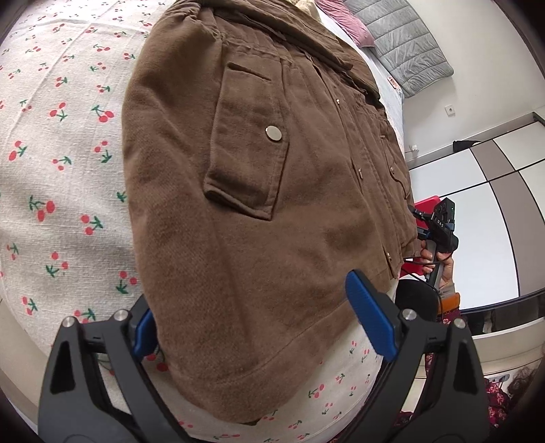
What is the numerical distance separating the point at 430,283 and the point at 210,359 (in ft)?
1.610

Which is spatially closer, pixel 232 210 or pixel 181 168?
pixel 181 168

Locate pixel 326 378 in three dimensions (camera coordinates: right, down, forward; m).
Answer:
(0.050, 0.132, 0.126)

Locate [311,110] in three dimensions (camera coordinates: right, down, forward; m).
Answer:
(0.051, -0.113, 0.203)

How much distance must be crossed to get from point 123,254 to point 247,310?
68 mm

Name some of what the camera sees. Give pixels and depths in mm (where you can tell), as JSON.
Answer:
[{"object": "cherry-print sheet", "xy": [60, 164]}, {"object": "brown jacket", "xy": [246, 191], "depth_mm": 125}, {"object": "pink pillow", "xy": [344, 24]}]

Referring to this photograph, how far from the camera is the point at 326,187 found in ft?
0.548

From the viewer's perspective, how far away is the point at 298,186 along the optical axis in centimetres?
15.1

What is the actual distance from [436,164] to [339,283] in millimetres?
2072

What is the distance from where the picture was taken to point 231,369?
0.068 metres

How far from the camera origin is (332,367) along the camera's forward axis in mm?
133

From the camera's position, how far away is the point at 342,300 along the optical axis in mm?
144

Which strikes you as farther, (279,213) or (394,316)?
(279,213)

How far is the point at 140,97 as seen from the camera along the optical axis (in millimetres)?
86

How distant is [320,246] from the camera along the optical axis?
145 millimetres

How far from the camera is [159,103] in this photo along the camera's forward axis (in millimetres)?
96

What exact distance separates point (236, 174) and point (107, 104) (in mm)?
104

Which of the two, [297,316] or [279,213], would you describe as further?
[279,213]
